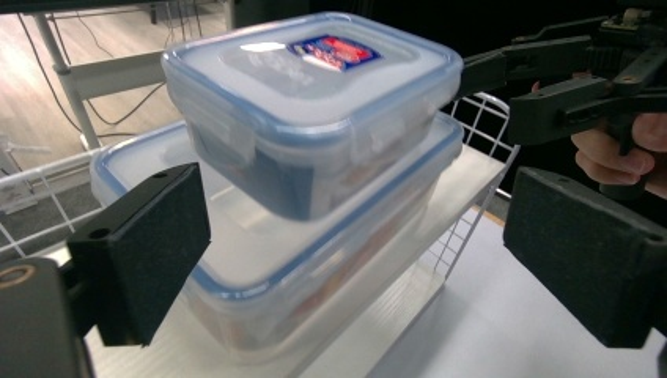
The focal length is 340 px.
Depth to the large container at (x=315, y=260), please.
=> Around 13.6 cm
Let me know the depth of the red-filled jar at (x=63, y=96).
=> No red-filled jar visible
